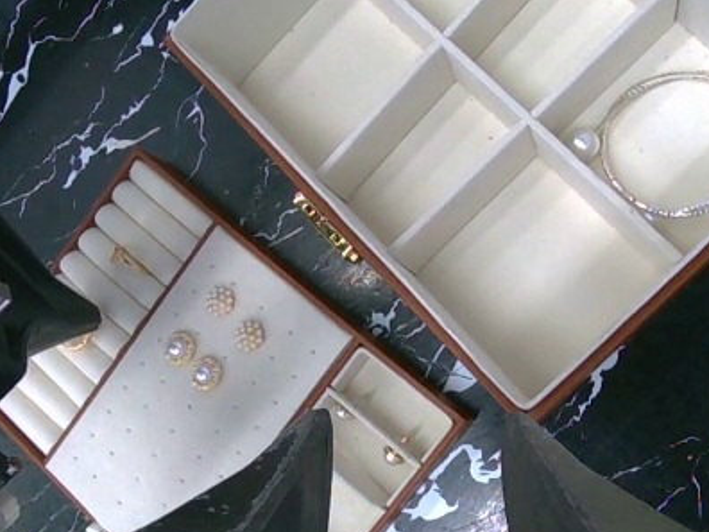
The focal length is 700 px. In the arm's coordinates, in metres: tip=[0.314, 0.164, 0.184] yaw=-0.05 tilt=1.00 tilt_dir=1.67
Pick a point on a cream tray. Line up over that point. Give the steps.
Cream tray: at (119, 425)
Going straight down, the gripper lands at: (504, 421)
Error right in the picture ≈ -0.183 m
Error up in the picture ≈ 0.000 m
Picture right, in the arm's axes = (cos(yaw), sin(yaw)) = (cos(-0.05), sin(-0.05)) = (0.999, -0.050)
Picture up, in the arm's axes = (-sin(yaw), cos(yaw)) = (0.050, 0.999)
Move = error right * picture right + error up * picture up = -0.183 * (0.999, -0.050) + 0.000 * (0.050, 0.999) = (-0.183, 0.009) m
Goal = tip + move = (0.314, 0.164) + (-0.183, 0.009) = (0.131, 0.173) m
Length of the move = sqrt((-0.183)^2 + 0.009^2) = 0.183 m
Lined up before the move (within 0.02 m)? 0.183 >= 0.02, so no
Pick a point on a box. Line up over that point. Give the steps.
Box: at (389, 104)
Going straight down, the gripper lands at: (504, 421)
Error right in the picture ≈ -0.042 m
Error up in the picture ≈ 0.136 m
Picture right, in the arm's axes = (cos(yaw), sin(yaw)) = (cos(-0.05), sin(-0.05)) = (0.999, -0.050)
Picture up, in the arm's axes = (-sin(yaw), cos(yaw)) = (0.050, 0.999)
Move = error right * picture right + error up * picture up = -0.042 * (0.999, -0.050) + 0.136 * (0.050, 0.999) = (-0.035, 0.138) m
Goal = tip + move = (0.314, 0.164) + (-0.035, 0.138) = (0.279, 0.302) m
Length of the move = sqrt((-0.035)^2 + 0.138^2) = 0.142 m
Lined up before the move (within 0.02 m)? 0.142 >= 0.02, so no
